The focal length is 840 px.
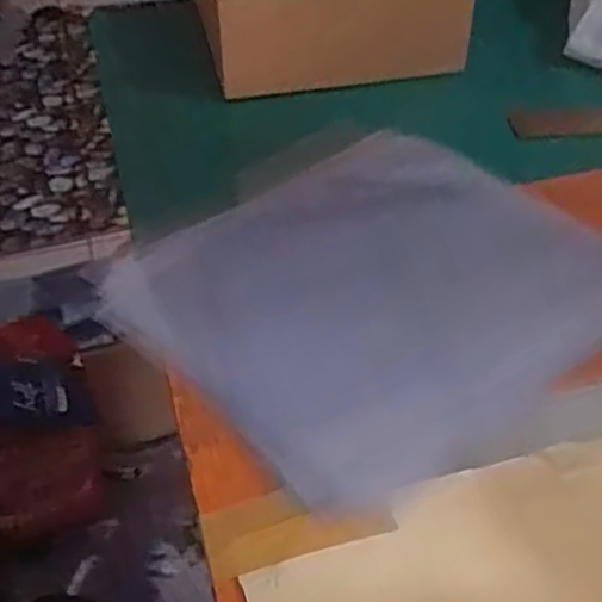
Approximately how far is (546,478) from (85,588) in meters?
1.034

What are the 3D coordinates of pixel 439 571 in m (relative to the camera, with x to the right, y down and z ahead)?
(0.070, 0.138, 0.424)

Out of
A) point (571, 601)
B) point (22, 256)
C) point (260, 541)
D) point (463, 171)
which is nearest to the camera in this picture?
point (571, 601)

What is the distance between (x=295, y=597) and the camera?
419 mm

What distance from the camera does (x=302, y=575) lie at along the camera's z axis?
43.0cm

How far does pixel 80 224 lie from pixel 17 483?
1043 millimetres

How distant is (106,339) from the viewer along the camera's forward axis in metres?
1.442

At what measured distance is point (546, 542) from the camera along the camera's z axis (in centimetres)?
43.8

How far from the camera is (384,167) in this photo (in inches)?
29.02

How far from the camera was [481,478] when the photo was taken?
47.4cm

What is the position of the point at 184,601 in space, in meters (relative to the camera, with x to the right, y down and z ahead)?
(-0.181, 0.468, 1.315)

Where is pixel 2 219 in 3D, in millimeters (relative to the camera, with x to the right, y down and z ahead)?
(-788, -214, 2262)

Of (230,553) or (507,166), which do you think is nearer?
(230,553)

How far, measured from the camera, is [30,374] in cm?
115.0

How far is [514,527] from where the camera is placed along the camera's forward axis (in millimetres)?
443

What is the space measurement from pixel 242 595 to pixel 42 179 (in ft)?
7.006

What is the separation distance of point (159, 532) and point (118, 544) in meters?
0.065

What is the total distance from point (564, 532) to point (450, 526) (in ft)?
0.201

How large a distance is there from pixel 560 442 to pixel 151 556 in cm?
99.4

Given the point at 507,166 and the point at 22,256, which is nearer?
the point at 507,166

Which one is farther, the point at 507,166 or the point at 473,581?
the point at 507,166

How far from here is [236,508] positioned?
47.2 cm

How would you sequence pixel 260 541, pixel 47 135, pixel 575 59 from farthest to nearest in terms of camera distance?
1. pixel 47 135
2. pixel 575 59
3. pixel 260 541
